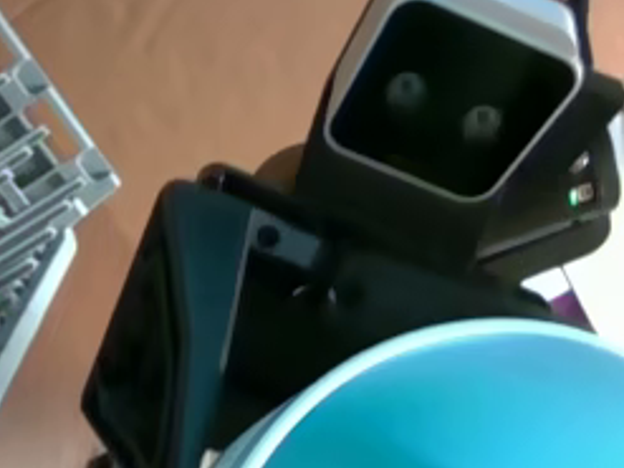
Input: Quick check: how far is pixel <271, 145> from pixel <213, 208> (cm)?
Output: Approximately 76.6 centimetres
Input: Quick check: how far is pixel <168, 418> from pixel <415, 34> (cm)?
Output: Approximately 9.9 centimetres
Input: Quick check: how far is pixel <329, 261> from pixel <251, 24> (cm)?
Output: Approximately 72.5 centimetres
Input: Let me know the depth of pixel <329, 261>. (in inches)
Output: Approximately 8.0 inches
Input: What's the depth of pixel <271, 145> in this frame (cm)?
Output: Approximately 94.4 centimetres
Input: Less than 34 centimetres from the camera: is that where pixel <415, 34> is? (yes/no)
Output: Yes
